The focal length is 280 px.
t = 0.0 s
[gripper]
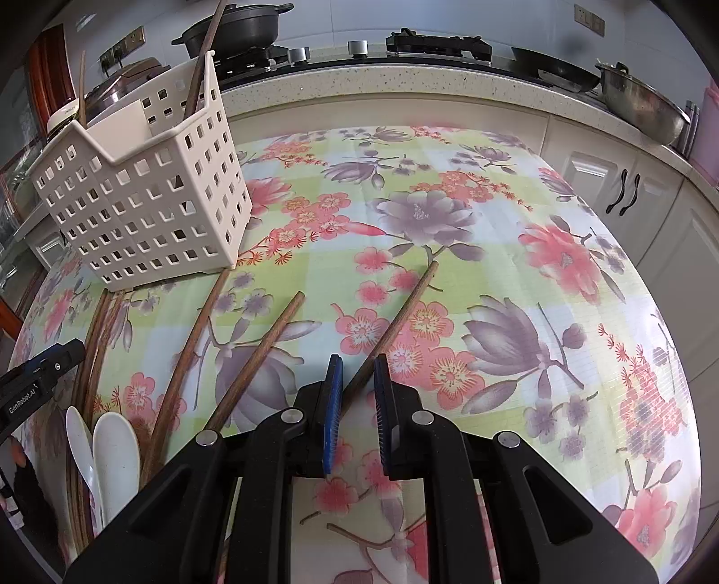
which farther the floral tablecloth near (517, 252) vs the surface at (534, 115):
The surface at (534, 115)
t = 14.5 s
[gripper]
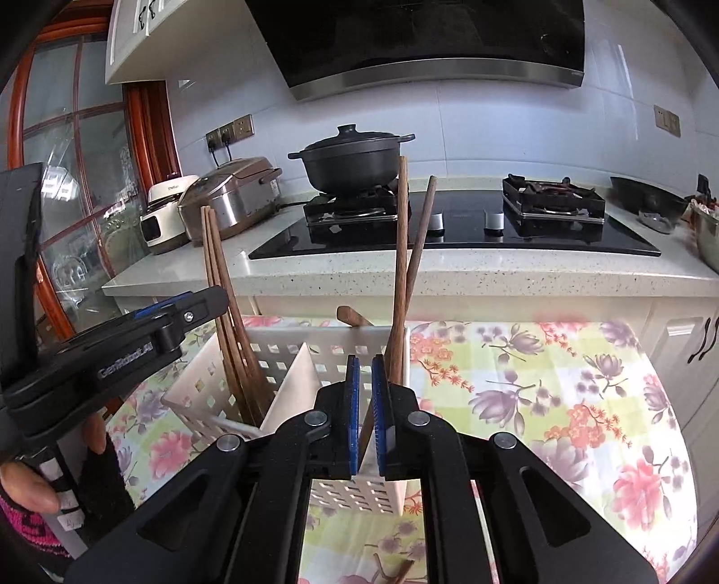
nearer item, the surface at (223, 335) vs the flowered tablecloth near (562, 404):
The surface at (223, 335)
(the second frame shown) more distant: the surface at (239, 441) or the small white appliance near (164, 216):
The small white appliance near (164, 216)
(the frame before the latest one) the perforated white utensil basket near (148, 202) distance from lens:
12.3 cm
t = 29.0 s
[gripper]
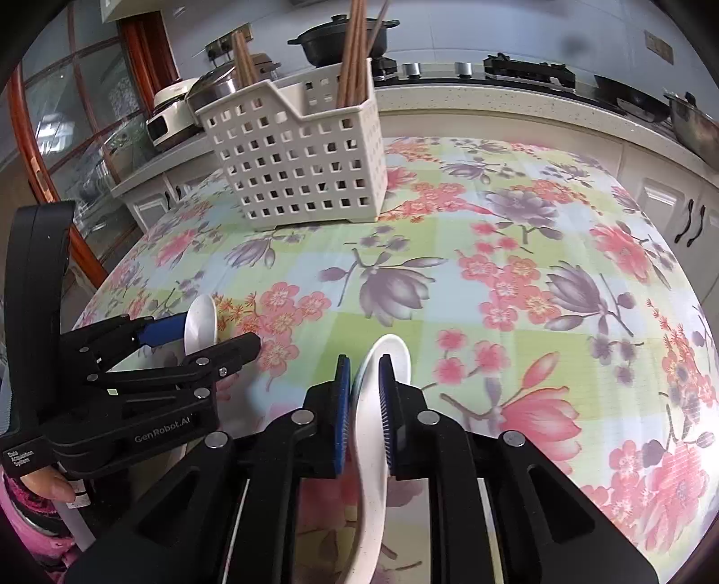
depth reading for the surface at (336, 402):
9.0 cm
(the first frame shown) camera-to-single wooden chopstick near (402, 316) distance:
15.1 cm
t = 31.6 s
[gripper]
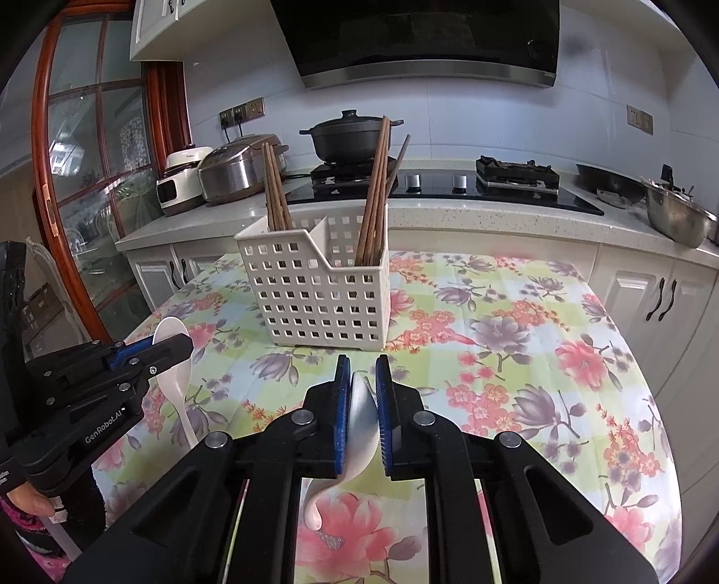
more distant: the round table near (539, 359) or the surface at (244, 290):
The surface at (244, 290)
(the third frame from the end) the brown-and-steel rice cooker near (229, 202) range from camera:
67.4 cm
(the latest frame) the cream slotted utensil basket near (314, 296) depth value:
28.1 cm
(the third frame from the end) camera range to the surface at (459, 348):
34.8 cm
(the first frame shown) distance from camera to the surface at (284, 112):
31.9 cm
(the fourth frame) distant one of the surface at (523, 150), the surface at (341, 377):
The surface at (523, 150)
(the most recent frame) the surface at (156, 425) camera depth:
22.9 cm
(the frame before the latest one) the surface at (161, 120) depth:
66.3 cm
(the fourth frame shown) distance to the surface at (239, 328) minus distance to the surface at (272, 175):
6.9 cm
